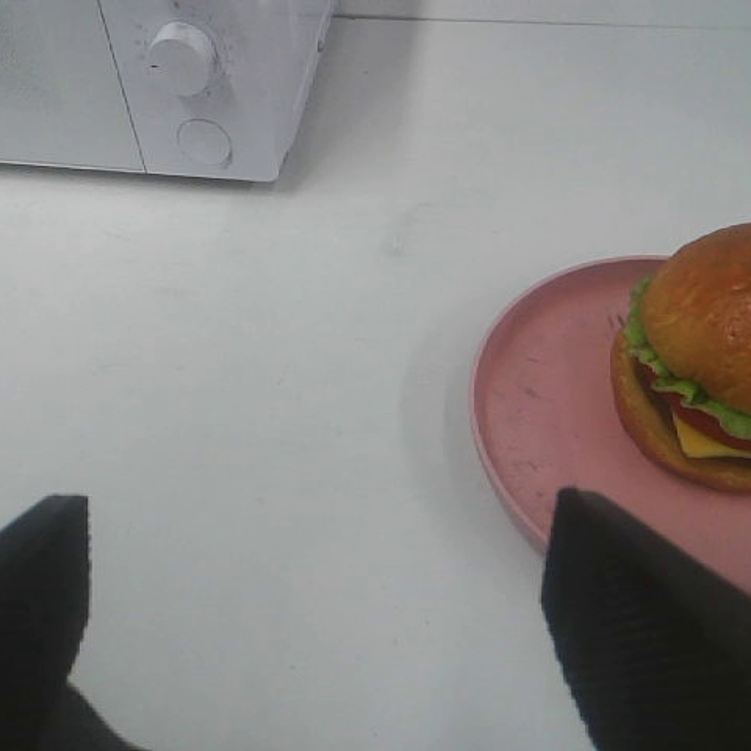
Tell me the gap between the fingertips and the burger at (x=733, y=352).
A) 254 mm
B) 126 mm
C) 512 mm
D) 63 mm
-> A
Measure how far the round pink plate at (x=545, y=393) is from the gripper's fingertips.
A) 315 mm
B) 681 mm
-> A
